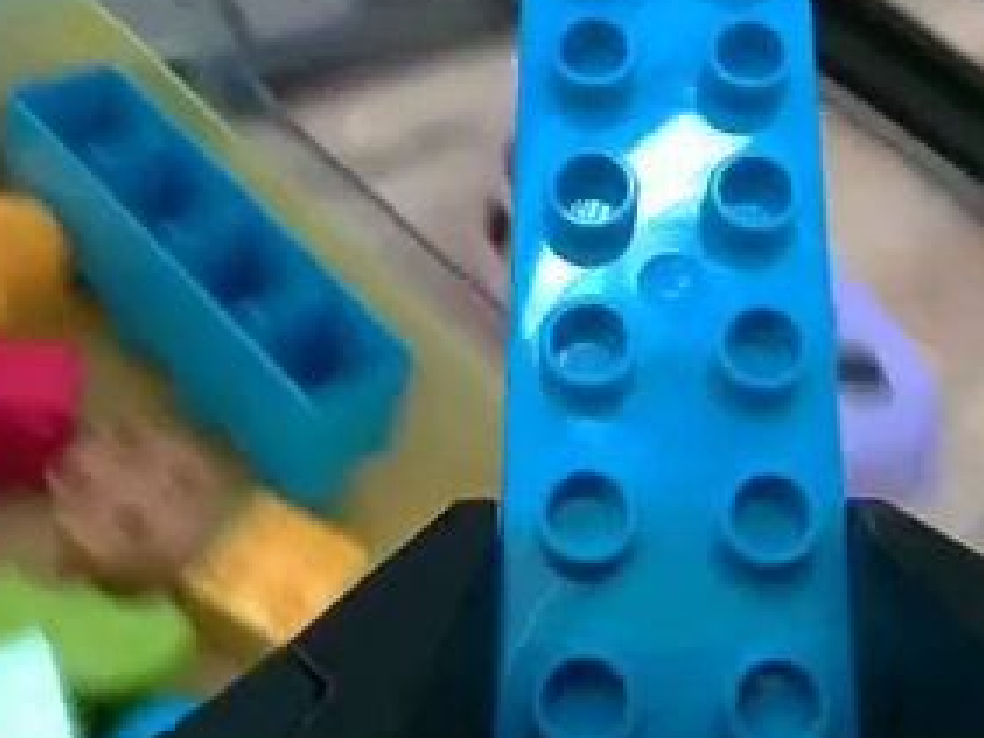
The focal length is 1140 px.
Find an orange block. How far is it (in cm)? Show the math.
Position in the image: (281, 564)
Opposite edges: (242, 625), (307, 518)
Span in pixels = sqrt((307 - 242)^2 + (625 - 518)^2) = 125 px
Real span ≈ 3.1 cm
Distance from the camera = focal length * real span / span in pixels = 1140 * 3.1 / 125 = 28.3 cm
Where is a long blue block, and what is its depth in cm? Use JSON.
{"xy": [674, 634], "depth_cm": 10.0}
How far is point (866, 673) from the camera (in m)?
0.094
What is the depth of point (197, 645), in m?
0.260
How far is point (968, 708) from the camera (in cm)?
7.5
